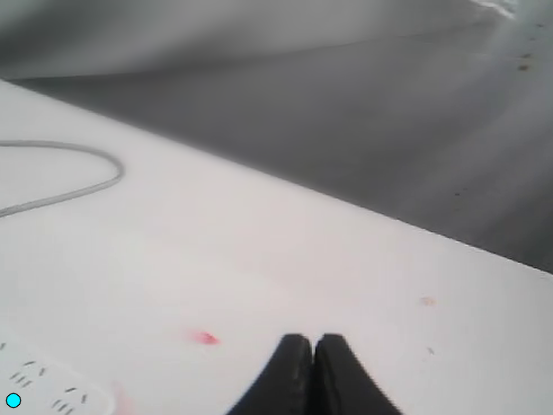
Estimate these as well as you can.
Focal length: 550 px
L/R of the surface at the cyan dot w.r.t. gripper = left
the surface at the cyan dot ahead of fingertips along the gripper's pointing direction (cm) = 25.1
